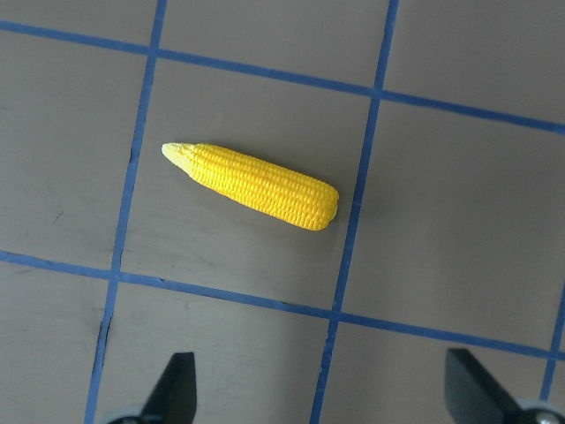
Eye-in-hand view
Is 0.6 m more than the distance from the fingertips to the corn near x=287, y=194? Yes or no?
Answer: Yes.
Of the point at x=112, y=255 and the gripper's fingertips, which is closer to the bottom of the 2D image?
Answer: The gripper's fingertips.
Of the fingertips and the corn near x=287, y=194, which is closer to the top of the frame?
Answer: The corn near x=287, y=194.
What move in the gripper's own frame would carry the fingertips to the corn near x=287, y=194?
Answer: Left: 0.010 m / up: 0.051 m / forward: 0.234 m.
